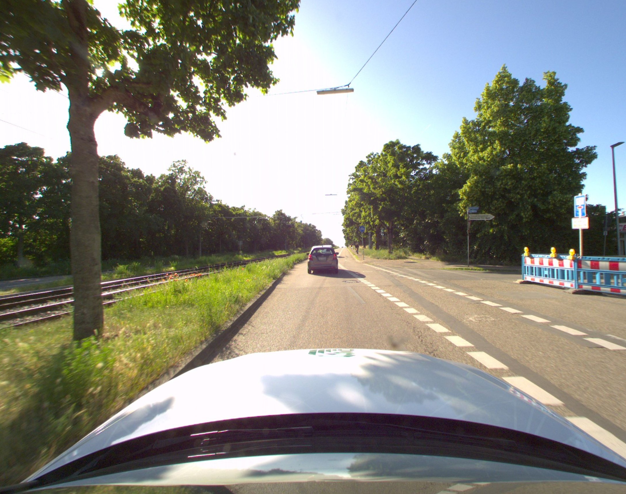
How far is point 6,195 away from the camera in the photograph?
2463 centimetres

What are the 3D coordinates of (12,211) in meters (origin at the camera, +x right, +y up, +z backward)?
(-23.11, 2.74, -22.90)

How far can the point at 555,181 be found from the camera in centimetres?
1687

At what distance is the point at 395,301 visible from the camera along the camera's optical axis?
7217 millimetres

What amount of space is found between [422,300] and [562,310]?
291 centimetres

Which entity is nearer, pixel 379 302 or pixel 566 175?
pixel 379 302

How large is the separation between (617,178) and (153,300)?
944 inches

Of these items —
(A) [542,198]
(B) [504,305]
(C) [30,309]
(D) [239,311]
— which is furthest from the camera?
(A) [542,198]

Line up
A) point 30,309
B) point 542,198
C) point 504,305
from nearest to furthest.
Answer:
point 504,305
point 30,309
point 542,198

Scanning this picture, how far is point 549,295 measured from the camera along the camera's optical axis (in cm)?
745

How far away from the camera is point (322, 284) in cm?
1072

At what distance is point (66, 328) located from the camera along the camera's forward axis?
5.20 metres

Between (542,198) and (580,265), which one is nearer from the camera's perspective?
(580,265)

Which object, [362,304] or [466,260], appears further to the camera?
[466,260]

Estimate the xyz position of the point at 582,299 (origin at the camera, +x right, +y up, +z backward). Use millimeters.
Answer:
(6942, -1334, -6867)

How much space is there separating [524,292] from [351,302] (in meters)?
5.42

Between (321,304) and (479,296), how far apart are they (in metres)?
4.47

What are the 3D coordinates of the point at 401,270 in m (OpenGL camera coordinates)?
(4.98, -1.34, -15.51)

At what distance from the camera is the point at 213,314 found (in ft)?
16.3

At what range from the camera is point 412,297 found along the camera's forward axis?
772 centimetres

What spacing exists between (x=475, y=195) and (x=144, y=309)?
18334mm

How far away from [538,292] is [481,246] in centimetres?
1231

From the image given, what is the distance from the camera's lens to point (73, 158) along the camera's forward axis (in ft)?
13.6
